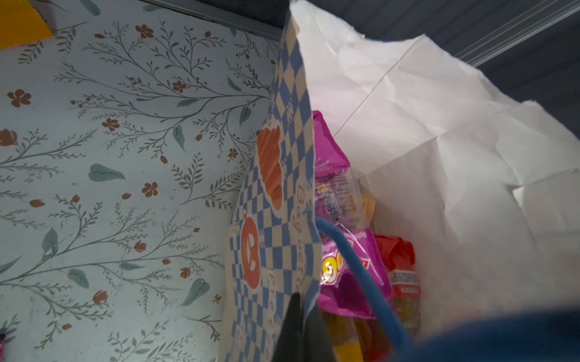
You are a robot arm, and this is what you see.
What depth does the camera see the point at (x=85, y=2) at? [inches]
~11.0 inches
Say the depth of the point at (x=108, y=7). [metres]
~0.290 metres
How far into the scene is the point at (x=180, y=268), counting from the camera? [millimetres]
~280 millimetres
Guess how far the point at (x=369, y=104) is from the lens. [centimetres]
~16.2 centimetres
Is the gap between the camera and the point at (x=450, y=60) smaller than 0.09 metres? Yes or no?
no
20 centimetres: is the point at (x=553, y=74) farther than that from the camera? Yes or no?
yes
